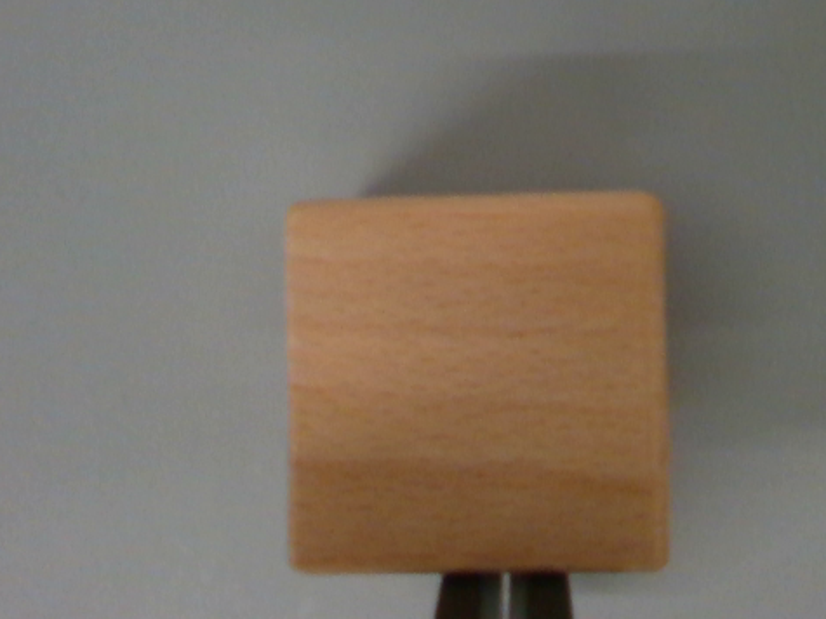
Operator: Grasp planning: width of the light wooden cube (centimetres)?
Robot: 4.3
Operator: Checking: how far is the light wooden cube from my camera right now (centimetres)?
Robot: 12.0
